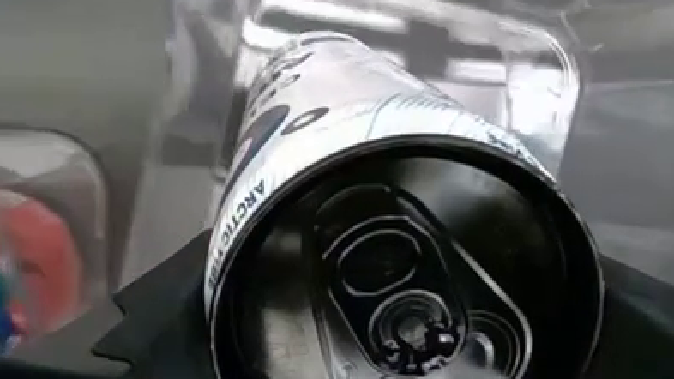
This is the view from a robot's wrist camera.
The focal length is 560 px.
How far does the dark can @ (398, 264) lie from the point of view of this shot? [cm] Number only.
7.5
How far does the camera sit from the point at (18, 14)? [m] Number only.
0.221
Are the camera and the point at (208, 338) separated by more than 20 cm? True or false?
false
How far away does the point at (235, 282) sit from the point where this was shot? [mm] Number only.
74
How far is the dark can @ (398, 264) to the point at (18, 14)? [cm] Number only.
21.9
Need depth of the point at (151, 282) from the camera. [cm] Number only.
7.9
